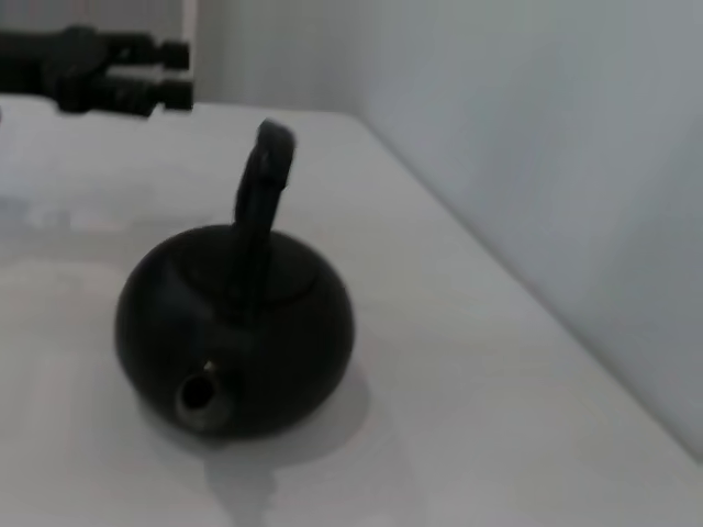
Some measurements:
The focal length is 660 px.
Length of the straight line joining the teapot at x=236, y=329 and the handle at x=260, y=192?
3 inches
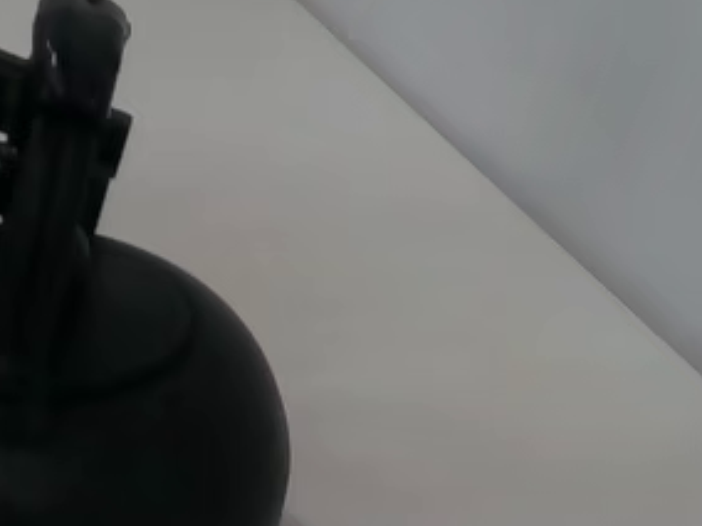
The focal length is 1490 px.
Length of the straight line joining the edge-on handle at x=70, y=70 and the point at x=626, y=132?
12 inches
